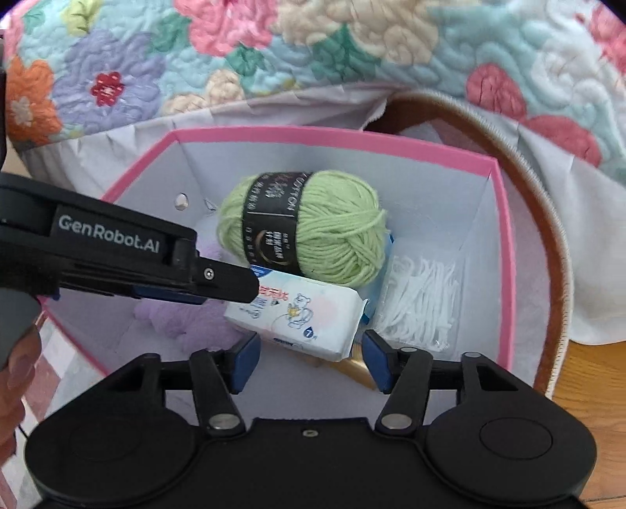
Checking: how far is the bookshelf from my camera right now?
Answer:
not in frame
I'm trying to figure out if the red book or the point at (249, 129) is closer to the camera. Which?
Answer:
not visible
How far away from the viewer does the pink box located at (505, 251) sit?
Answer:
12.7 centimeters
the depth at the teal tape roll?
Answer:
not in frame
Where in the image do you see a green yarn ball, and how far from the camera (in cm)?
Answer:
(305, 227), 18.0 centimeters
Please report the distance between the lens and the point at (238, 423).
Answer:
5.5 centimeters
